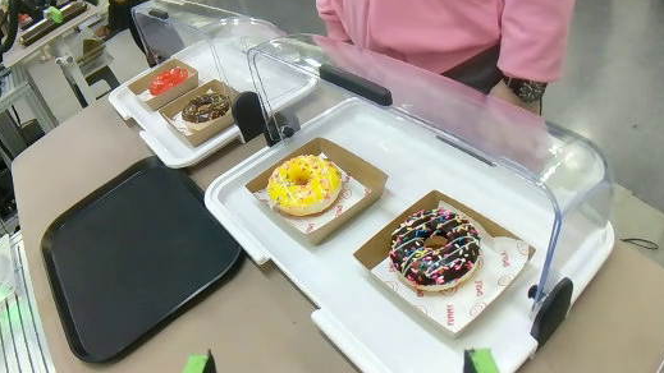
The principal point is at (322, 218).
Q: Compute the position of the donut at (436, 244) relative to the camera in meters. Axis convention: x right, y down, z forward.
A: (0.114, 0.025, 0.445)
